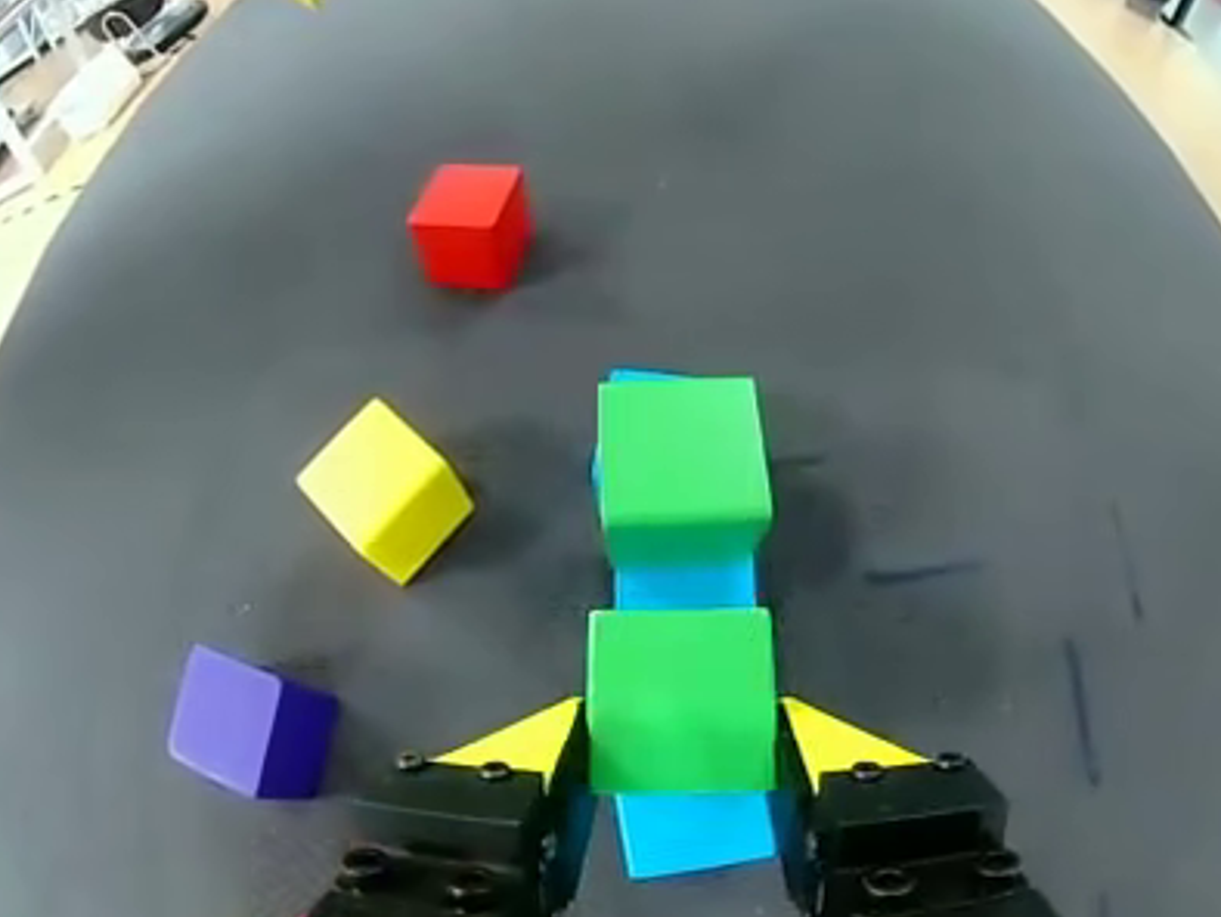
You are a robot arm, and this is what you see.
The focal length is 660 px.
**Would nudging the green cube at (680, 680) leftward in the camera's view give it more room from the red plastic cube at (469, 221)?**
No.

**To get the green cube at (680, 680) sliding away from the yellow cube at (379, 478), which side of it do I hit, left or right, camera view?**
Left.

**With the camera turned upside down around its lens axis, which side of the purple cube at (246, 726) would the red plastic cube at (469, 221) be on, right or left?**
Left.

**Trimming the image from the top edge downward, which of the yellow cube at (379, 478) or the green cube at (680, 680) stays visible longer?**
The green cube.

